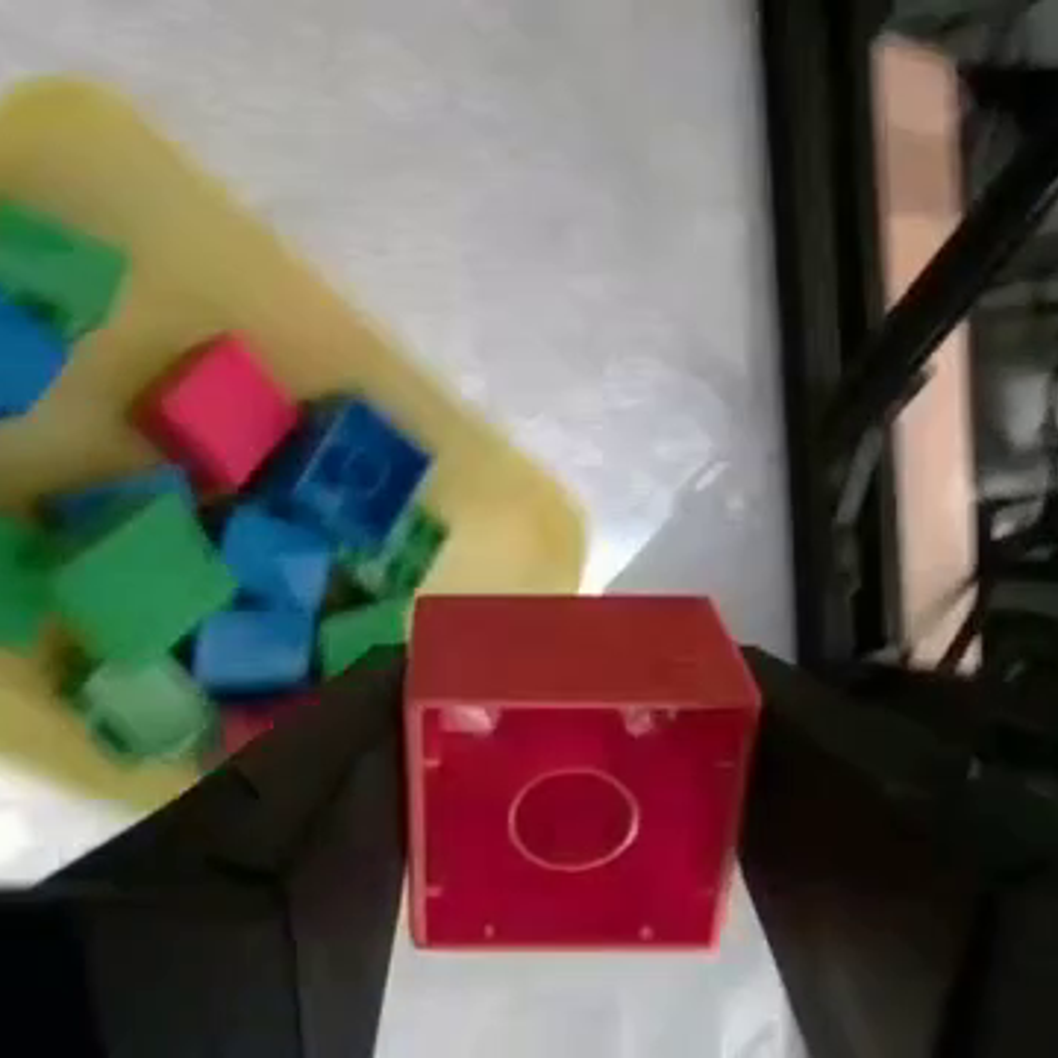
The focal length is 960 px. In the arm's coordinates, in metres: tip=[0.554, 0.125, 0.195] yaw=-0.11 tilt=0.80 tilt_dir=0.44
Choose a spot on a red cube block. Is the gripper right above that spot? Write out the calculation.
Red cube block: at (574, 771)
Going straight down, the gripper lands at: (80, 623)
Error right in the picture ≈ -0.012 m, after correcting for the viewing angle (in raw pixels, the point is right of the landing spot)
Error up in the picture ≈ -0.004 m
Picture right, in the arm's axes = (cos(yaw), sin(yaw)) = (cos(-0.11), sin(-0.11)) = (0.994, -0.110)
Picture up, in the arm's axes = (-sin(yaw), cos(yaw)) = (0.110, 0.994)
Move = error right × picture right + error up × picture up = -0.012 × (0.994, -0.110) + (-0.004) × (0.110, 0.994) = (-0.012, -0.003) m
New position = tip + move = (0.554, 0.125) + (-0.012, -0.003) = (0.542, 0.122) m
Length of the move = √((-0.012)² + (-0.003)²) = 0.012 m
Lined up (within 0.02 m)? 0.012 < 0.02, so yes
